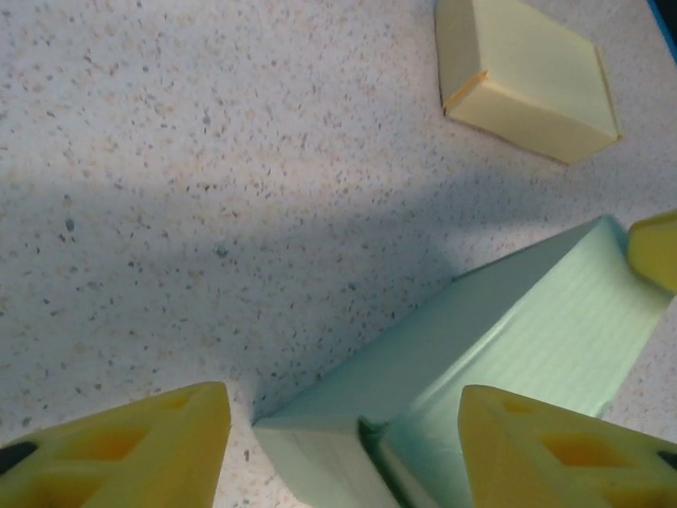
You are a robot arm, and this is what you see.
**Question:** Guess how far the spot at (378,220) is from the lens.
**Answer:** Close to 24.9 cm.

**Question:** So how far away from us is the spot at (493,177) in this picture?
**Answer:** Approximately 31.0 cm.

**Question:** Where along the depth axis is the spot at (254,471), counting from the camera?
**Answer:** Depth: 17.7 cm.

**Question:** Distance from camera: which is greater, the spot at (20,259) or the spot at (138,111)?
**Answer:** The spot at (138,111) sits farther back.

**Question:** How much farther away does the spot at (205,166) sit than the spot at (74,197)?
**Answer:** Something like 3.2 cm.

